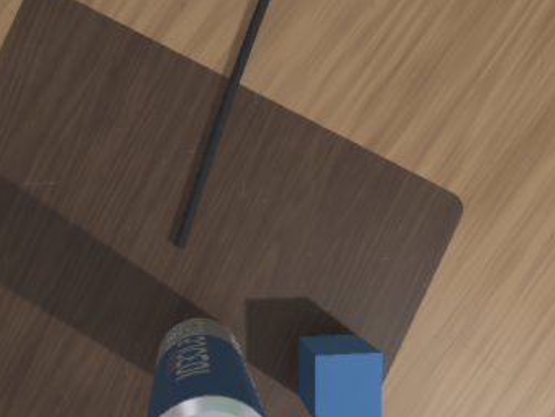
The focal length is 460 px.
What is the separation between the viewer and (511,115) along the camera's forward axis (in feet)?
1.108

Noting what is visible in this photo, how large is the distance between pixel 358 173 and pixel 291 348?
12.5 centimetres

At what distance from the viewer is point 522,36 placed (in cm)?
33.9

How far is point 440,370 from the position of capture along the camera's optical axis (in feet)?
1.074

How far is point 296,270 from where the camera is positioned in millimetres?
307

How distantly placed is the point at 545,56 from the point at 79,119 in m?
0.316

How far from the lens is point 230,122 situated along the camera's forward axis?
11.76 inches

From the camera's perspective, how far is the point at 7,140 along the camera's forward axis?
0.271 m

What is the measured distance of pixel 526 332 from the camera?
1.116 ft

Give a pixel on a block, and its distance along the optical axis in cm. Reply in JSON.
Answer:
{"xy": [340, 378], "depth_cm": 27.1}

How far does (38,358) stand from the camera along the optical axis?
27.4 cm

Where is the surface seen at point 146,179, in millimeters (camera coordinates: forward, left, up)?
(288, 83, 18)

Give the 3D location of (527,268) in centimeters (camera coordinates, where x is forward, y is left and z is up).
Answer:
(34.0, -17.4, -4.3)
